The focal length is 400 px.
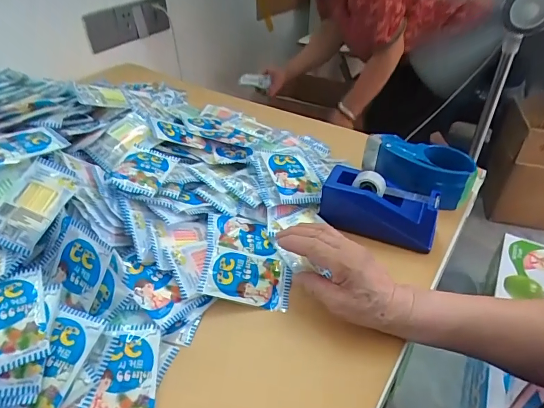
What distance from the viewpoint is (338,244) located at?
1.363 ft

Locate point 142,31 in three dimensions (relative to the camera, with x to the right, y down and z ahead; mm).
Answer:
(-345, -459, 1056)

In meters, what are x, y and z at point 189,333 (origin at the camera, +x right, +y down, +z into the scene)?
(-0.088, 0.138, 0.423)

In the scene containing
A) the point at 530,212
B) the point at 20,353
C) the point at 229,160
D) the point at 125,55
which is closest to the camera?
the point at 20,353

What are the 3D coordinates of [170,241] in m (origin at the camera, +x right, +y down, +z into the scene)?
(-0.119, 0.044, 0.464)

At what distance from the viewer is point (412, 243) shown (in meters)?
0.514

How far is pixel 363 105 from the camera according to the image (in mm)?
1160

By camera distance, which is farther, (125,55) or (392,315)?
(125,55)

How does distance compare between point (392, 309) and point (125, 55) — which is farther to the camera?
point (125, 55)

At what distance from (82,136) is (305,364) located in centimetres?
40.8

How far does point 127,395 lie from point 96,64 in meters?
0.907

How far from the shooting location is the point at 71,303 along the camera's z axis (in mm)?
401

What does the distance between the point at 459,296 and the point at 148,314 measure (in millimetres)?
324

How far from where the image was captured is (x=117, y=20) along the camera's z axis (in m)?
0.999

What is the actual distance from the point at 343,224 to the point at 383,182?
0.252 ft

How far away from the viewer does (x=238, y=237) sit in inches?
19.39

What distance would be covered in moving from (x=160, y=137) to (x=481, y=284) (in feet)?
3.850

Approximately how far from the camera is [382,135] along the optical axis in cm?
61.4

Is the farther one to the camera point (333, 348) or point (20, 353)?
point (333, 348)

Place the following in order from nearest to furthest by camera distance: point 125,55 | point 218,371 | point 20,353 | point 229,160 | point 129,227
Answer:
point 20,353 → point 218,371 → point 129,227 → point 229,160 → point 125,55

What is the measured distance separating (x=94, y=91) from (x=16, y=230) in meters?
0.285

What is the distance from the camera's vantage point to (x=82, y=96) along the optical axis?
591 millimetres

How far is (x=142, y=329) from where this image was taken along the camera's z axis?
1.328ft
